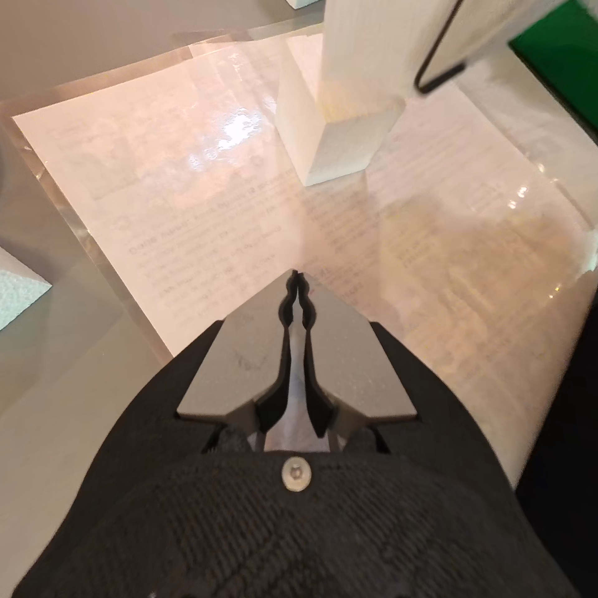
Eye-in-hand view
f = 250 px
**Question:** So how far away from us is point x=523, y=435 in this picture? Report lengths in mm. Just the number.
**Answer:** 159

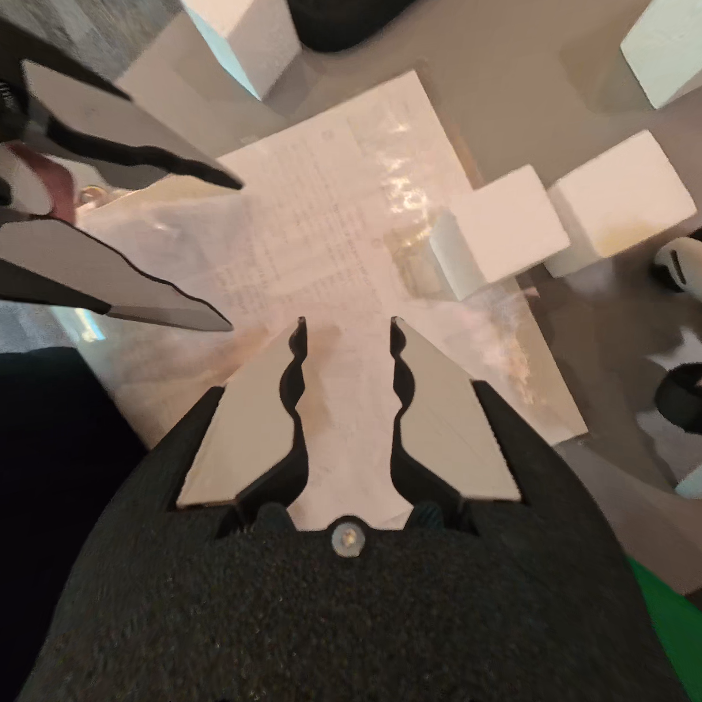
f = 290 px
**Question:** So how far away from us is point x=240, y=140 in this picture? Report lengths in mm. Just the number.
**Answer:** 235

